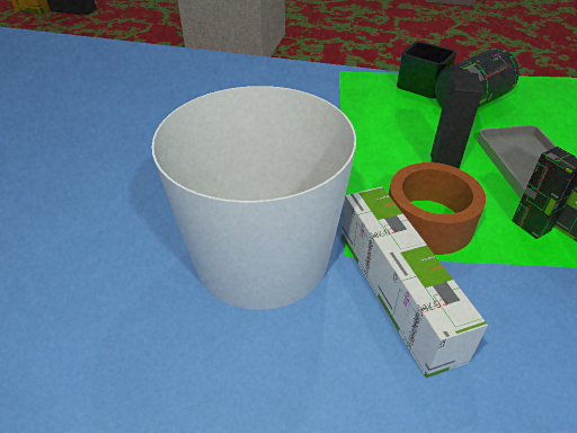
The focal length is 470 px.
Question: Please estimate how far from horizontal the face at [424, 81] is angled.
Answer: 90°

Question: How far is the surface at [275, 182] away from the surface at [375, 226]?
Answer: 0.137 m

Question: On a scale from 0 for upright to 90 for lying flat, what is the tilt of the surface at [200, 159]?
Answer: 6°

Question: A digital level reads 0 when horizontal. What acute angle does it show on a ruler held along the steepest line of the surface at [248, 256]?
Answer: 84°

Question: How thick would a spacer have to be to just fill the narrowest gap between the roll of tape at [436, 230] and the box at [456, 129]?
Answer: 0.040 m

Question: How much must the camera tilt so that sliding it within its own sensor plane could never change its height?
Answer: 47°

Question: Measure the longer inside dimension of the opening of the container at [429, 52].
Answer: 0.062 m

